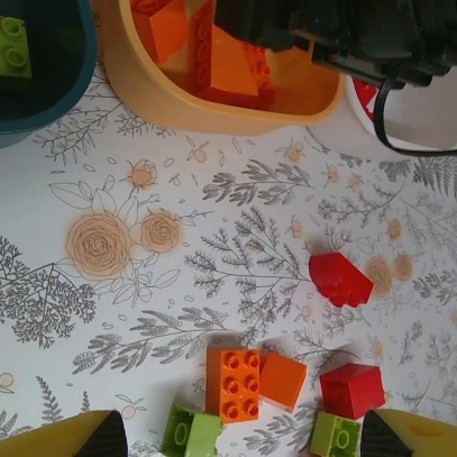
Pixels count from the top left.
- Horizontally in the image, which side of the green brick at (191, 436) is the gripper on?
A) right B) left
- A
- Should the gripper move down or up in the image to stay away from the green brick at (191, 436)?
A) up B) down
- A
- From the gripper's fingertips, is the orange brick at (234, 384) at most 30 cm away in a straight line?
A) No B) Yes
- B
